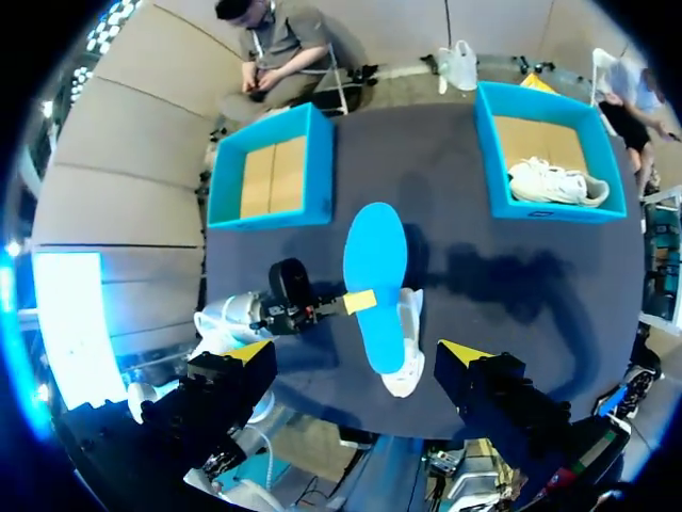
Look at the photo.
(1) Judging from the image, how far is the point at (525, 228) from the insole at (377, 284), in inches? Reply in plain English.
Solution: The distance of the point at (525, 228) from the insole at (377, 284) is about 16.4 in.
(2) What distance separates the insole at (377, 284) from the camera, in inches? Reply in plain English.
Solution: The camera is separated from the insole at (377, 284) by 11.8 in.
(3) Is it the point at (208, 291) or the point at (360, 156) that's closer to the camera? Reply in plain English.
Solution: Of the point at (208, 291) and the point at (360, 156), the camera is closer to the point at (360, 156).
